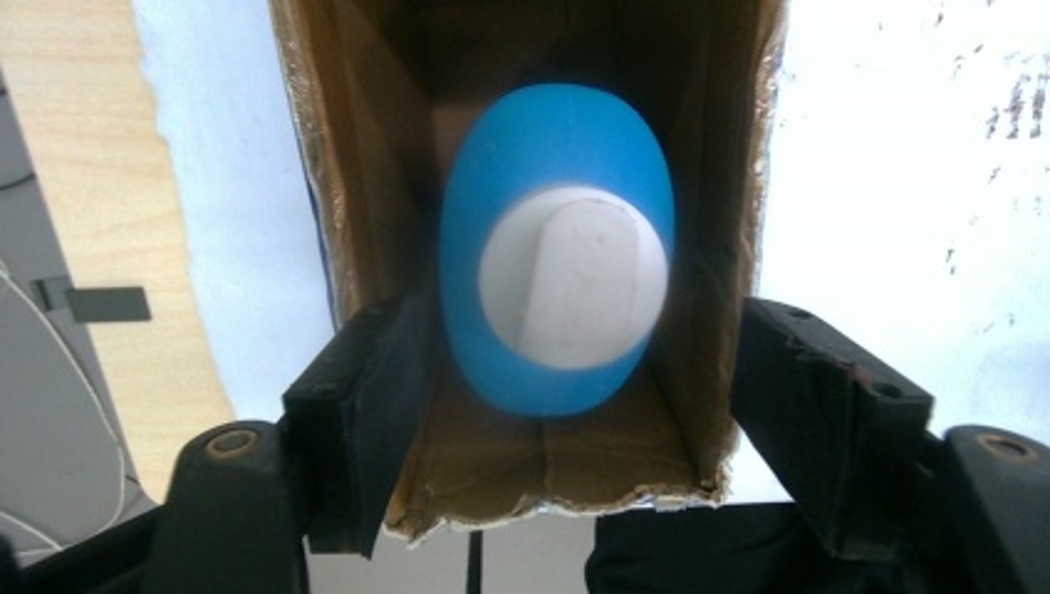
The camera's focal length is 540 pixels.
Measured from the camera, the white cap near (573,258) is 8.4 cm away.
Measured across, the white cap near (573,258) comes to 3.2 cm.
